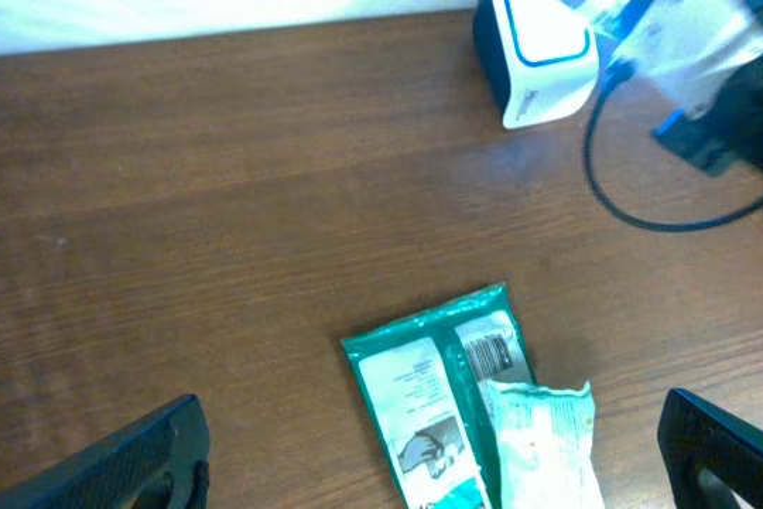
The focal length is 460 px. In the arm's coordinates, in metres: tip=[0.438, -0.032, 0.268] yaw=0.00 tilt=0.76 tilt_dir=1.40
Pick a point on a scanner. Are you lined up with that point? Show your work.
Scanner: pixel (539, 57)
Where the gripper would land if lowered vertically: (378, 398)
Error right in the picture ~ 0.121 m
Error up in the picture ~ 0.278 m
Picture right, in the arm's axes = (cos(yaw), sin(yaw)) = (cos(0.00), sin(0.00)) = (1.000, 0.000)
Picture up, in the arm's axes = (-sin(yaw), cos(yaw)) = (0.000, 1.000)
Move = error right * picture right + error up * picture up = 0.121 * (1.000, 0.000) + 0.278 * (0.000, 1.000) = (0.121, 0.278) m
Goal = tip + move = (0.438, -0.032) + (0.121, 0.278) = (0.559, 0.246) m
Distance to move = sqrt(0.121**2 + 0.278**2) = 0.303 m
Lined up (within 0.02 m)? 0.303 >= 0.02, so no
